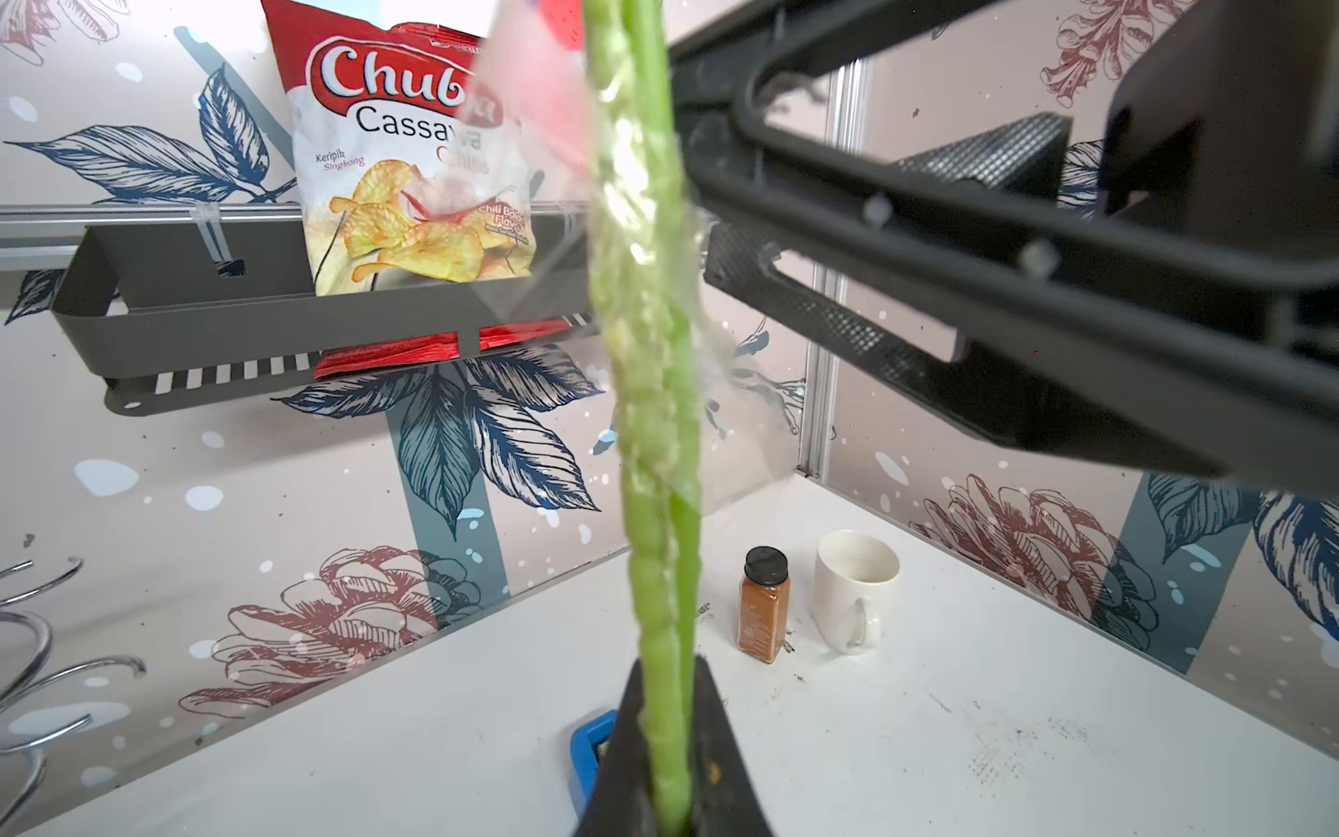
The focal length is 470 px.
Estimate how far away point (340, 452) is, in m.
0.476
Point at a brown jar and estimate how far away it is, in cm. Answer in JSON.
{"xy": [764, 588], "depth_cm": 46.3}
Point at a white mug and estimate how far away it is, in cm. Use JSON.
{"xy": [839, 577], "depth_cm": 46.1}
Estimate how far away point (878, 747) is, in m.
0.416
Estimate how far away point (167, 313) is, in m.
0.255
